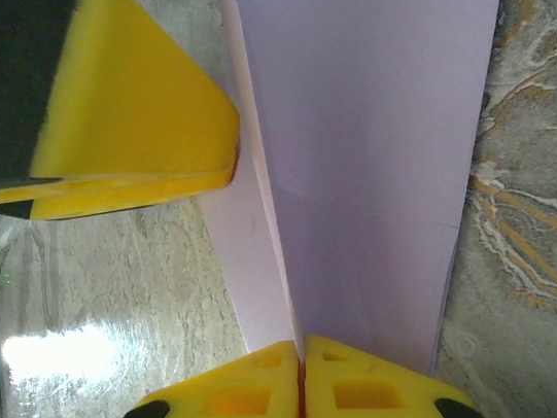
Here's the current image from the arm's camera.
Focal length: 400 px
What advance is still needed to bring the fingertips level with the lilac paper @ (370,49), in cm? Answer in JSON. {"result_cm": 4.3}
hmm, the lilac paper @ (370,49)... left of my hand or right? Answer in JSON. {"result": "right"}
